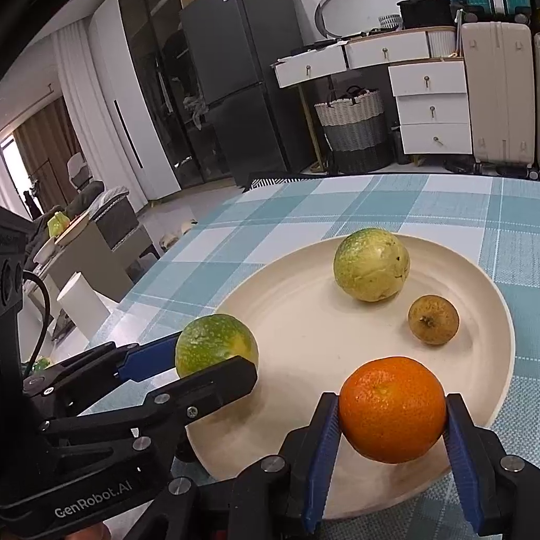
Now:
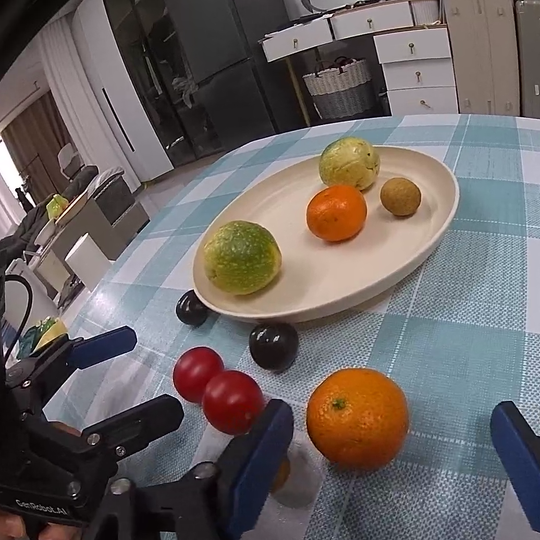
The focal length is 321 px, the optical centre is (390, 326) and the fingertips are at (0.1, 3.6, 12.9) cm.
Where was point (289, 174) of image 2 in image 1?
[295, 261]
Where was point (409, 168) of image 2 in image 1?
[441, 270]
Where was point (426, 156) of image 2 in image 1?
[463, 258]
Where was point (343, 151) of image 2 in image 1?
[366, 255]
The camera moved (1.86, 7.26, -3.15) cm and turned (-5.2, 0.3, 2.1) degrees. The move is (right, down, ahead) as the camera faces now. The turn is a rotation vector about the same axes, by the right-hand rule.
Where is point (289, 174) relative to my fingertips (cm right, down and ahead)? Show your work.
Match in image 1: (295, 261)
Lens distortion: too large to triangulate
Depth ≈ 27.9 cm
Right of the camera ≈ -10.0 cm
Down from the camera ≈ -14.9 cm
From the fingertips = (right, down, depth) - fingertips = (-10.0, -14.9, 27.9) - (0.1, 3.6, 12.9) = (-10.1, -18.5, 15.0) cm
Between the fingers? no
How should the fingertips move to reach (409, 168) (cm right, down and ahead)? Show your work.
Match in image 1: (441, 270)
Lens distortion: too large to triangulate
Depth ≈ 24.2 cm
Right of the camera ≈ 1.5 cm
Down from the camera ≈ -13.0 cm
From the fingertips = (right, down, depth) - fingertips = (1.5, -13.0, 24.2) - (0.1, 3.6, 12.9) = (1.4, -16.6, 11.3) cm
Between the fingers? no
